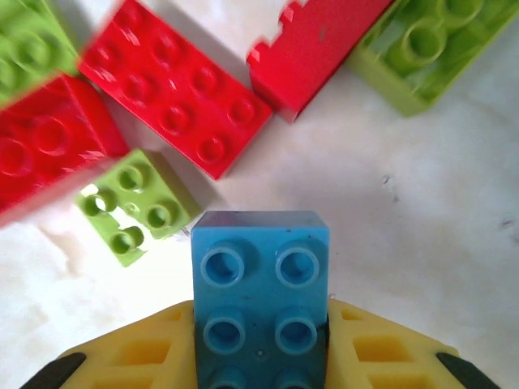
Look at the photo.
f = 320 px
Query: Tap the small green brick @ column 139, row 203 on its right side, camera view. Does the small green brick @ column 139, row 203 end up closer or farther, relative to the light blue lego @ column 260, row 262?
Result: farther
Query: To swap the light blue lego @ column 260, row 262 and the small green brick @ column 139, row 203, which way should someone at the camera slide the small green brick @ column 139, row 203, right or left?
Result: right
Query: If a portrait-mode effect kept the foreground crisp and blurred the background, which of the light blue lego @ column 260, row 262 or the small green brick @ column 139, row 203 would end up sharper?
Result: the light blue lego
